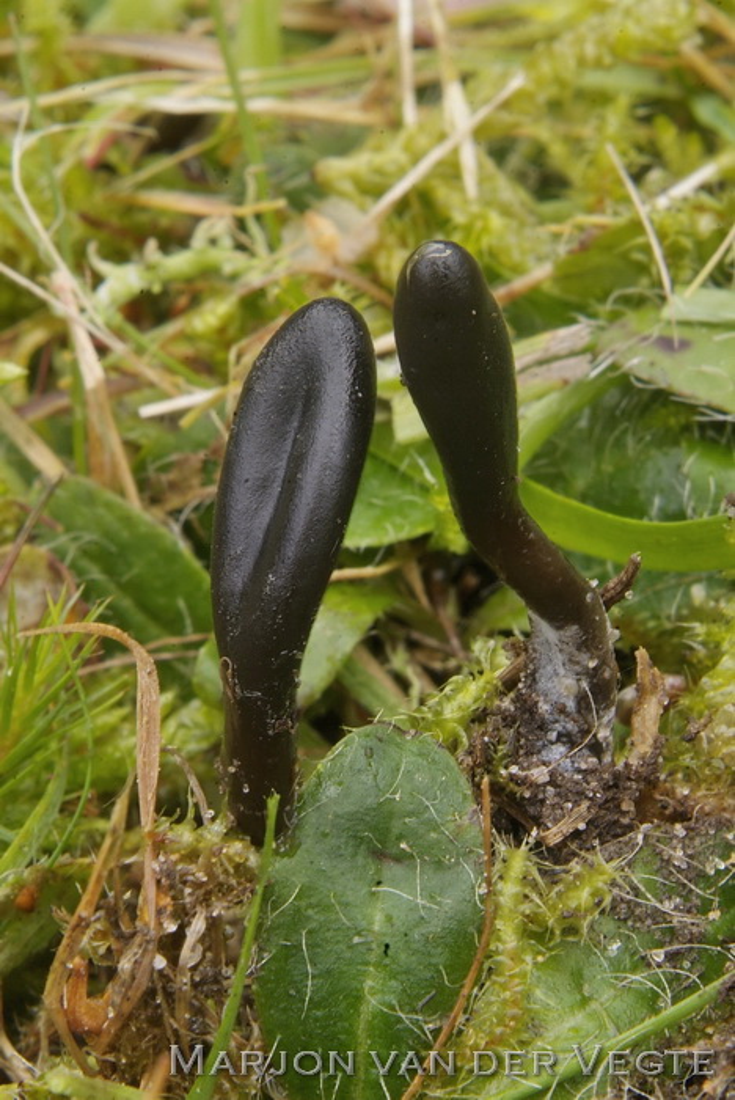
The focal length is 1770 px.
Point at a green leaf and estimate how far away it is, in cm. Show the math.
Pixel: (369, 912)
Edges: (332, 1094), (407, 739)
Span in the image = √((407 − 332)² + (1094 − 739)²) = 363 px
Actual span ≈ 2.8 cm
Distance from the camera = focal length × actual span / span in the image = 1770 × 2.8 / 363 = 13.7 cm
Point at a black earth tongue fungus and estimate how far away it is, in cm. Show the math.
Pixel: (493, 509)
Edges: (423, 245), (583, 783)
Span in the image = √((583 − 423)² + (783 − 245)²) = 561 px
Actual span ≈ 4.1 cm
Distance from the camera = focal length × actual span / span in the image = 1770 × 4.1 / 561 = 12.9 cm
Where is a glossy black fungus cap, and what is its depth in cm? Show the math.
Pixel: (283, 535)
Edges: (241, 827), (321, 299)
Span in the image = √((321 − 241)² + (827 − 299)²) = 534 px
Actual span ≈ 3.9 cm
Distance from the camera = focal length × actual span / span in the image = 1770 × 3.9 / 534 = 12.9 cm
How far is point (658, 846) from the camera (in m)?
0.139
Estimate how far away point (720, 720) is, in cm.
14.7
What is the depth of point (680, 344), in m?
0.169
